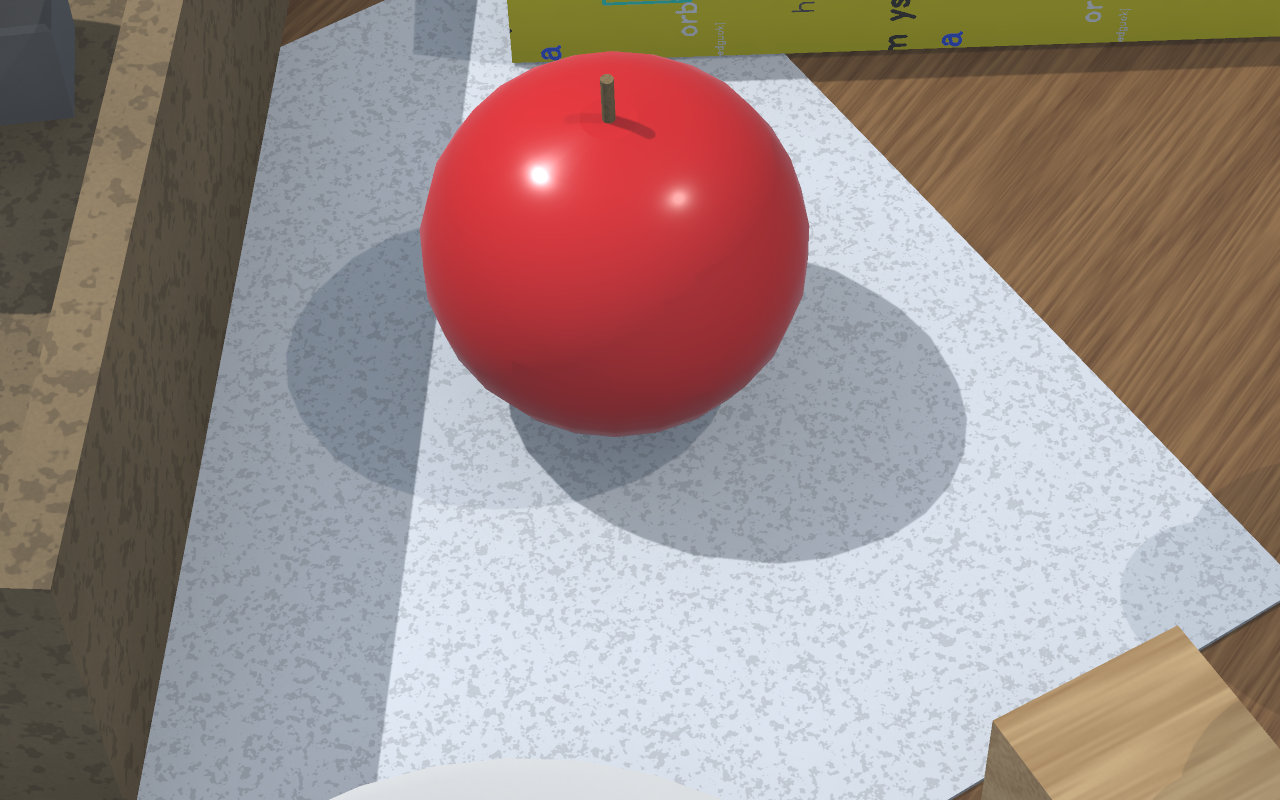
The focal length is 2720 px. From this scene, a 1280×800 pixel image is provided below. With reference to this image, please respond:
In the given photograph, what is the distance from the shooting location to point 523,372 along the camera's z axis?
504mm

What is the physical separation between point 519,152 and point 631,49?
111mm

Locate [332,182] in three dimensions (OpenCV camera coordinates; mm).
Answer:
(-66, -47, 584)

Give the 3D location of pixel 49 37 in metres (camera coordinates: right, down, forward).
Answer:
(-0.124, -0.076, 0.574)

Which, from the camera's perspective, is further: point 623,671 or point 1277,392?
point 1277,392

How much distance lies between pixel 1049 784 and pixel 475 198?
0.490 feet

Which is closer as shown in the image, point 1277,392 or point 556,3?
point 1277,392

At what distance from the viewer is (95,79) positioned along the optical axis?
23.68 inches

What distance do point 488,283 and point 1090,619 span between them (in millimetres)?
129

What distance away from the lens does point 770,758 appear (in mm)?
494

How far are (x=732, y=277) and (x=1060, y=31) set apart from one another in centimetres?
14.2

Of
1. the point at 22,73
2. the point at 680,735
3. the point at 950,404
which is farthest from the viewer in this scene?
the point at 22,73

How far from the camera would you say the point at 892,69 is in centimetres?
60.3

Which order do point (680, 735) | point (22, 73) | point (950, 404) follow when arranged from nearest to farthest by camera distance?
point (680, 735), point (950, 404), point (22, 73)

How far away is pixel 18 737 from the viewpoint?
18.35 inches

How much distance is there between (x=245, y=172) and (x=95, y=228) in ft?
0.330

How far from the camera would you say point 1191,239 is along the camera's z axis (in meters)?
0.570

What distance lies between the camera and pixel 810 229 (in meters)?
0.573

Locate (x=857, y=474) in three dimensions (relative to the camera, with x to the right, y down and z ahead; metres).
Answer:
(0.043, 0.015, 0.533)

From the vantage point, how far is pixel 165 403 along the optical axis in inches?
19.93

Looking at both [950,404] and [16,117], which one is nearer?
[950,404]

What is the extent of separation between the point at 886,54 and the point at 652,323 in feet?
0.457

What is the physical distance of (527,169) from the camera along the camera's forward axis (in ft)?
1.625
